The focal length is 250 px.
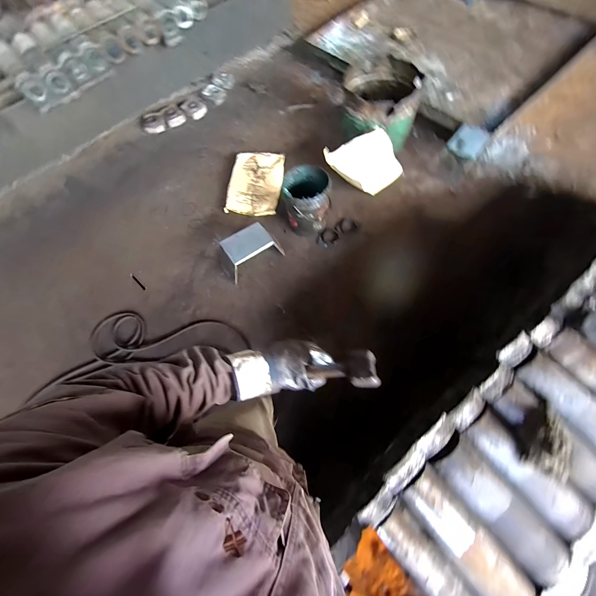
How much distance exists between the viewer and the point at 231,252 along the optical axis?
159.2 centimetres

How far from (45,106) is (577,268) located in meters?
3.270

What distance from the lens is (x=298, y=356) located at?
1.637 feet

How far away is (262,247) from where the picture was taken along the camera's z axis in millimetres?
1596

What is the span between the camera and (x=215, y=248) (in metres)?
1.789

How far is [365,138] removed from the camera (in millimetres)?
1814

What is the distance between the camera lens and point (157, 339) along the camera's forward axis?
1.568m

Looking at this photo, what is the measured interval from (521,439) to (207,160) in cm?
251.8

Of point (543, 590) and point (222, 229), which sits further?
point (222, 229)

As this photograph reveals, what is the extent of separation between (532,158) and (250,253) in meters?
2.325

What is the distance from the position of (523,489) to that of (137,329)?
1942 millimetres

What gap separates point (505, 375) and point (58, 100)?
10.036ft

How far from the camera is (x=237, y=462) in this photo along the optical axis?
26.7 cm

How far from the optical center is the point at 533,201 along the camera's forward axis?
188.0 cm

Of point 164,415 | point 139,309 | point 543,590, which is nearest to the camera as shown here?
point 164,415

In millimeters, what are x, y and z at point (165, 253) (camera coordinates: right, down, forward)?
(-929, -313, 1779)

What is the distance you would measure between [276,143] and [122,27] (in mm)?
1255

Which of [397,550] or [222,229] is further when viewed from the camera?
[222,229]

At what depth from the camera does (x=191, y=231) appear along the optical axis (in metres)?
1.823

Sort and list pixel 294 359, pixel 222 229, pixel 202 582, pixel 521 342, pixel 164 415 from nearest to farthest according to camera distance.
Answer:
pixel 202 582
pixel 164 415
pixel 294 359
pixel 521 342
pixel 222 229

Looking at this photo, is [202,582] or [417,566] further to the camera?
[417,566]

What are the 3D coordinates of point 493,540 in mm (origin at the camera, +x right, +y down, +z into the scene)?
(628, 781, 817)

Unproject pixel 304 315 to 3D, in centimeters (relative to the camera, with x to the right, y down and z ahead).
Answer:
(4.1, 11.4, 163.6)
